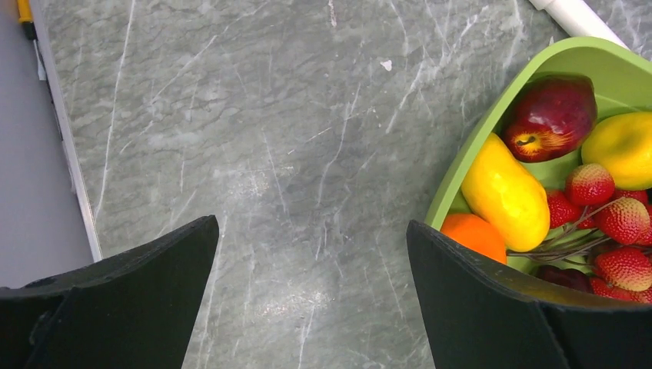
Advance the TCP 9 centimetres along its approach direction: would it remain short of the lime green tray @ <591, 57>? Yes
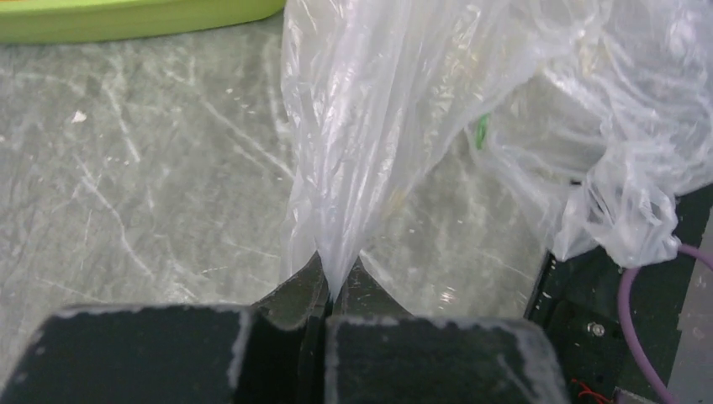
Advance the TCP 10 centimetres along its approach direction: would it remain short of the lime green tray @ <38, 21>? Yes
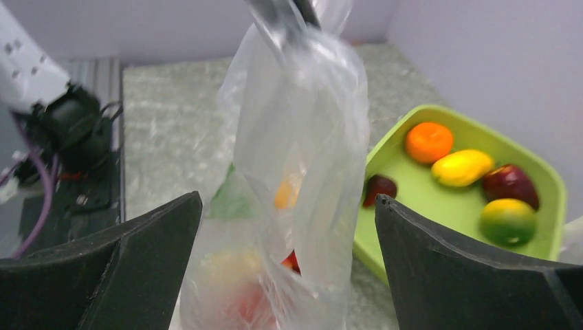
Advance the TCP 10 centimetres along its approach direction: would it remain short of the red fruit @ <381, 185>? Yes
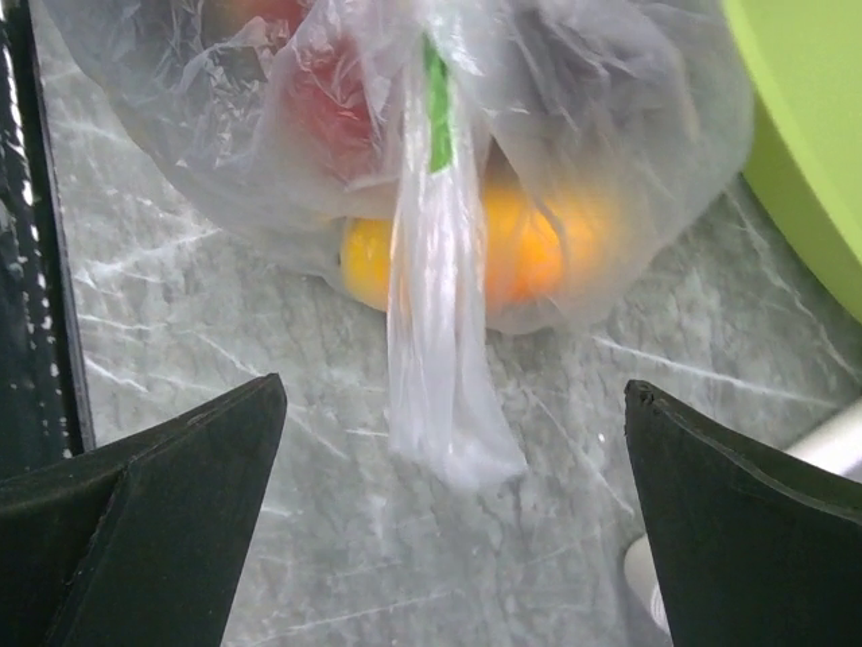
Advance the TCP 5 centimetres along its approach direction: would it remain short of the plastic bag @ <276, 95>? Yes
